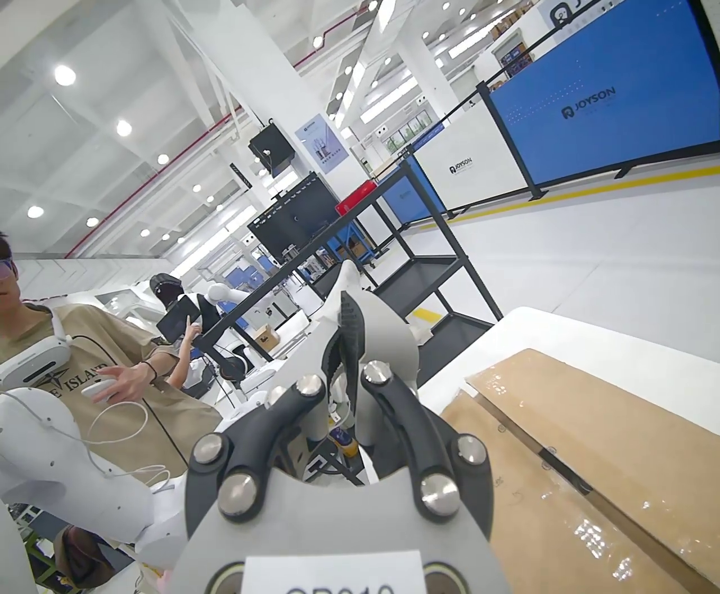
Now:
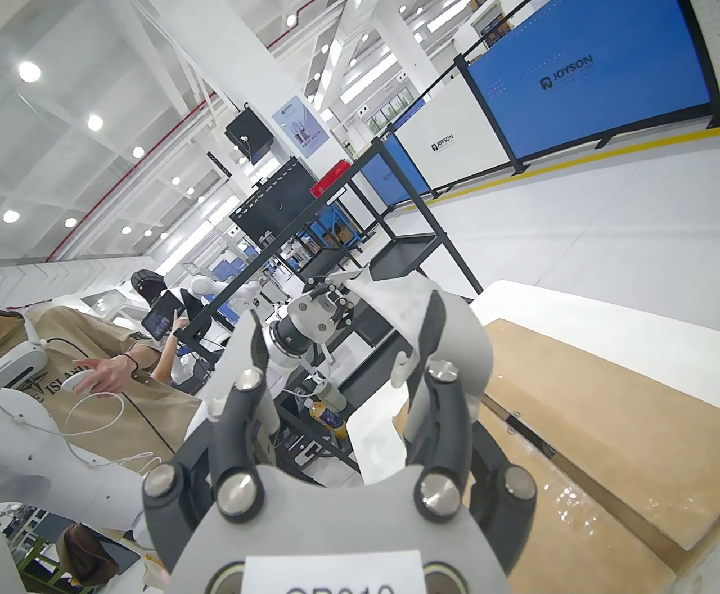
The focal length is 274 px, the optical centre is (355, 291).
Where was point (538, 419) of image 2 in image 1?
[574, 456]
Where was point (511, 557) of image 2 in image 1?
on the gripper
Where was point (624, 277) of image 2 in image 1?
[644, 309]
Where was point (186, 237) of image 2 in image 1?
[202, 242]
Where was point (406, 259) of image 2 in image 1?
[425, 280]
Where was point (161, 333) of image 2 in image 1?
[175, 336]
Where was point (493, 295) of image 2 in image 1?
[517, 322]
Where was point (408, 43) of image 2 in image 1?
[429, 68]
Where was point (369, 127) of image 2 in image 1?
[387, 147]
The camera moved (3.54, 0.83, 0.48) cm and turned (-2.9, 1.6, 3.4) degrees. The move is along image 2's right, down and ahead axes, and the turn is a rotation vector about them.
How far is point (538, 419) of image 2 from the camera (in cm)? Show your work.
In image 1: (574, 456)
Lens distortion: too large to triangulate
Estimated depth ≈ 26.5 cm
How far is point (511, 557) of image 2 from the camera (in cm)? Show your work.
In image 1: it moves with the camera, so can't triangulate
Estimated depth ≈ 5.7 cm
